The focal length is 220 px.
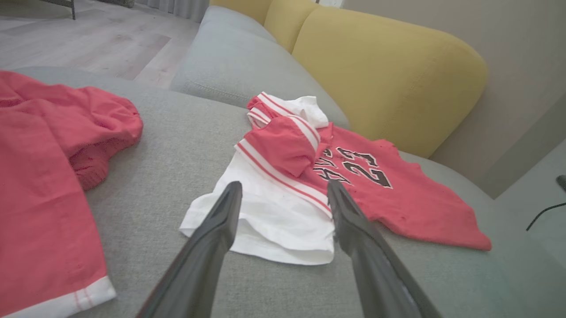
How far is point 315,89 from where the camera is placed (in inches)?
30.37

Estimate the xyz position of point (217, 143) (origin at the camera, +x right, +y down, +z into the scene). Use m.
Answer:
(-0.084, -0.032, 0.277)

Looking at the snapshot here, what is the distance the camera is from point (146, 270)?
0.478 ft

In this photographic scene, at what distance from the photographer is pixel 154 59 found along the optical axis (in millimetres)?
1384

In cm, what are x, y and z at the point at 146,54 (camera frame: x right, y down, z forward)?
(-91.5, -76.4, 140.7)

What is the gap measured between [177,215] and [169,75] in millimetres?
1383

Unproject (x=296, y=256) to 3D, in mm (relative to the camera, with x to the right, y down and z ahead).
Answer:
(11, 78, 190)

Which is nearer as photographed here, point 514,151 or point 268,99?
point 268,99

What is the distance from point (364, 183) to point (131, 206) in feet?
0.92

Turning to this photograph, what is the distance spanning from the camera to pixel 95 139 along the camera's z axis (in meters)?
0.16

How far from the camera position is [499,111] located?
2.107 feet

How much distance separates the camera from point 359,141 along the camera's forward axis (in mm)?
402

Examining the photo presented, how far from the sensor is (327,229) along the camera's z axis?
211 mm

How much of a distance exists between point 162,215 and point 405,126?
28.04 inches

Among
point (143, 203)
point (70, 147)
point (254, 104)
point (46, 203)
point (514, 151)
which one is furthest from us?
point (514, 151)

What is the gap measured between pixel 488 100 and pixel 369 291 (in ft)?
3.03

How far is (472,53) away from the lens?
0.60 meters

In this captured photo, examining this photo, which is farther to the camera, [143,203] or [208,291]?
[143,203]

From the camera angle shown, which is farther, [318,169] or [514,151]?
[514,151]

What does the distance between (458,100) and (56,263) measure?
892 mm

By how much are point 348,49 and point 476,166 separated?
0.64 m

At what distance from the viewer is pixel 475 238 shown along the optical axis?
30.4 cm

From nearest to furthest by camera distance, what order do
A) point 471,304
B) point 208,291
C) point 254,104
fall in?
point 208,291, point 471,304, point 254,104
